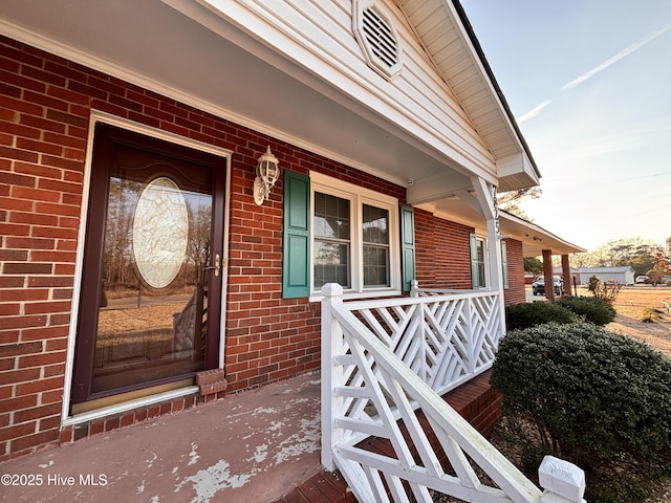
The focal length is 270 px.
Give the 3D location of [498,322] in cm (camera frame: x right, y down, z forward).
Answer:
(205, 89, 334)

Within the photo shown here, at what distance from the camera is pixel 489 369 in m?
2.98

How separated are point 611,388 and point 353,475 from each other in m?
1.54

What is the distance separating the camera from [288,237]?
278 centimetres

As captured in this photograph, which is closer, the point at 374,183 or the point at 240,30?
the point at 240,30

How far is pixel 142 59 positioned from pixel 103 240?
51.0 inches

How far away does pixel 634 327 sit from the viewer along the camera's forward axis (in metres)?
8.13

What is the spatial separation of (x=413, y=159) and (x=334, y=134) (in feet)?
3.86

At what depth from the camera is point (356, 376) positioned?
1.67 metres

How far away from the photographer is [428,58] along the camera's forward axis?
2.65 metres

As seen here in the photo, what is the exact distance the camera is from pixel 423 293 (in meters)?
4.31

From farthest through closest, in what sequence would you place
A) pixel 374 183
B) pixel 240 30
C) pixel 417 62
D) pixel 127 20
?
pixel 374 183
pixel 417 62
pixel 127 20
pixel 240 30

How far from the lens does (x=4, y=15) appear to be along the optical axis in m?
1.54

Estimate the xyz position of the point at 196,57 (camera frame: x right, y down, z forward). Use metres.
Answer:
(-0.95, -1.33, 1.82)

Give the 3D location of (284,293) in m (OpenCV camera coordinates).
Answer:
(-0.52, 0.44, 2.73)

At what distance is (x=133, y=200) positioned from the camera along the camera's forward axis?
2.05 m

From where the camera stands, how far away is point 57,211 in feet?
5.49

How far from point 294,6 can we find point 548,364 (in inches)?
105

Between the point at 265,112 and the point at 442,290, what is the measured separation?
129 inches

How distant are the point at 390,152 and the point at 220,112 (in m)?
1.89

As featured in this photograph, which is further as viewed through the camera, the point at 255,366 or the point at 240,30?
the point at 255,366

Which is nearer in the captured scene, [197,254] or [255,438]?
[255,438]

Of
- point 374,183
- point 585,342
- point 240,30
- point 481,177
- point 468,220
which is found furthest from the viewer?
point 468,220
